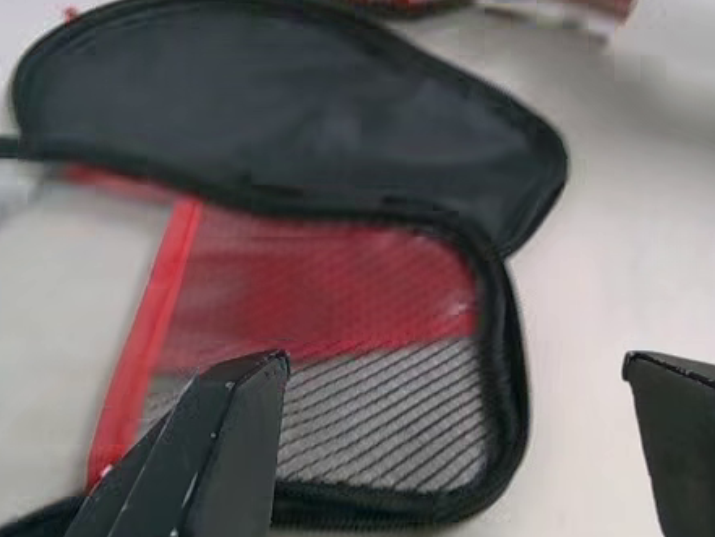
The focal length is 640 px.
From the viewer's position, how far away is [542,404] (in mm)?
192

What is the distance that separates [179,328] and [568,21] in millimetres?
317

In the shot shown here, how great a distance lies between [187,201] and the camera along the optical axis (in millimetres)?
252

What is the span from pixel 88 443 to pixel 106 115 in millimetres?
174

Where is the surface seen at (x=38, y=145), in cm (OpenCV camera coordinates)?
(-12.6, -4.8, 26.6)

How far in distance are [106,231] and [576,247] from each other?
0.184 m

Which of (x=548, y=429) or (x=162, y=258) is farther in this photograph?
(x=162, y=258)

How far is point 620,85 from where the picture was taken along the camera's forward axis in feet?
1.137

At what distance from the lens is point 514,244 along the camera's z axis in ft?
0.800

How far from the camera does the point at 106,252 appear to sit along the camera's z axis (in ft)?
0.820

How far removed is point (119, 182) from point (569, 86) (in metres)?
0.233

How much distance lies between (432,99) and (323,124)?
58 mm

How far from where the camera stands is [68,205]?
0.888ft

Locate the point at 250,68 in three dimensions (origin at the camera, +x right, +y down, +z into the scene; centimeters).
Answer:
(-5.5, -10.3, 34.5)

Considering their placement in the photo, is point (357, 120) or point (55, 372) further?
point (357, 120)

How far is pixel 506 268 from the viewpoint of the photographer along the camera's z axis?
218 mm

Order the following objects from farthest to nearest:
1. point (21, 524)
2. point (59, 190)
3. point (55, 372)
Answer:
point (59, 190)
point (55, 372)
point (21, 524)

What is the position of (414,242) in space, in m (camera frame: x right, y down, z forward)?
(0.021, -0.009, 0.230)

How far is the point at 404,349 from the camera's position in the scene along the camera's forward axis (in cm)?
20.4

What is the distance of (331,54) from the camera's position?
356 mm

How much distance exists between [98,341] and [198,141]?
0.110 m

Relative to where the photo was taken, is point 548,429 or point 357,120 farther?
point 357,120

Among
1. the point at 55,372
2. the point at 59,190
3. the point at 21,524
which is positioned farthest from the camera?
the point at 59,190
